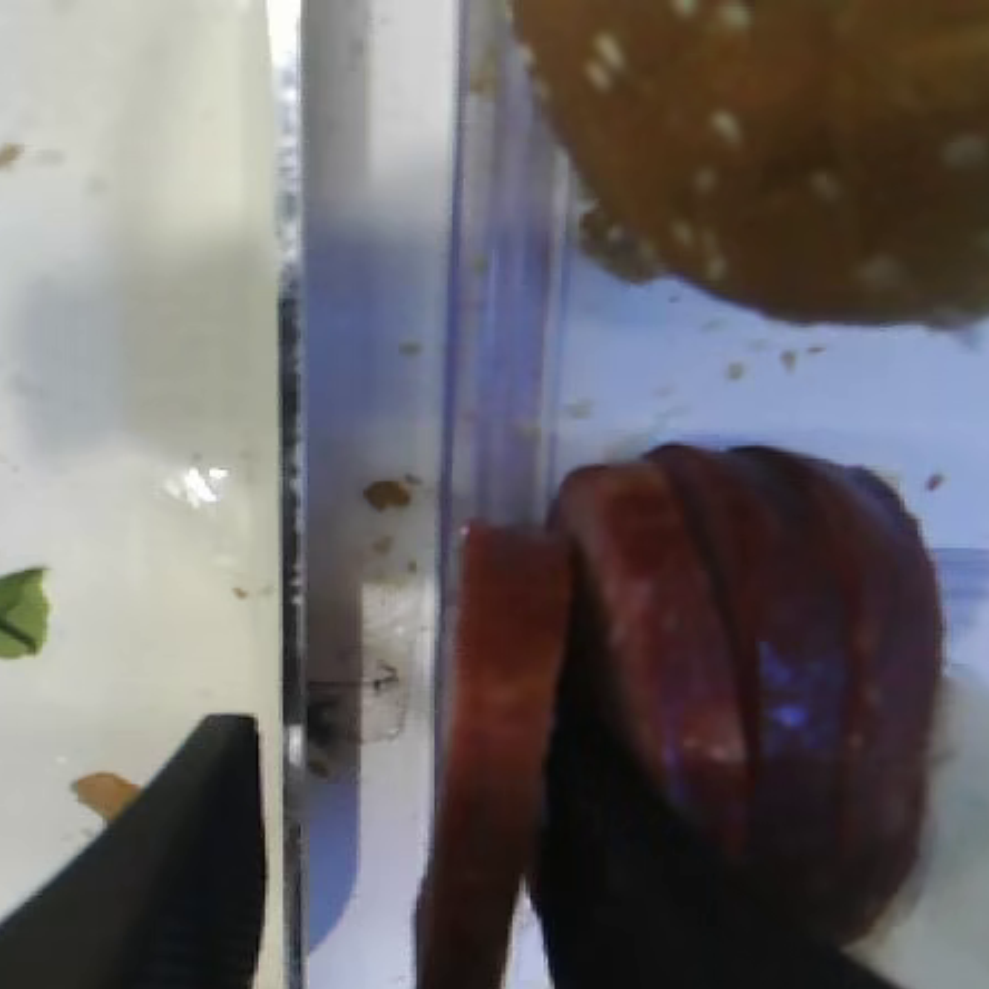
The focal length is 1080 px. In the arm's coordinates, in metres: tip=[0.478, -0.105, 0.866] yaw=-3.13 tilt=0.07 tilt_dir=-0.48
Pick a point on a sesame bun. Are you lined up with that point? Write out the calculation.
Sesame bun: pixel (845, 134)
Going straight down, the gripper lands at: (422, 603)
Gap right in the image ~ 0.030 m
Gap up in the image ~ 0.070 m
Image right, in the arm's axes = (cos(yaw), sin(yaw)) = (cos(-3.13), sin(-3.13)) = (-1.000, -0.012)
Image up, in the arm's axes = (-sin(yaw), cos(yaw)) = (0.012, -1.000)
Move = gap right * image right + gap up * image up = 0.030 * (-1.000, -0.012) + 0.070 * (0.012, -1.000) = (-0.029, -0.070) m
Goal = tip + move = (0.478, -0.105) + (-0.029, -0.070) = (0.449, -0.175) m
Distance to move = sqrt((-0.029)**2 + (-0.070)**2) = 0.076 m
Lined up (within 0.02 m)? 0.076 >= 0.02, so no
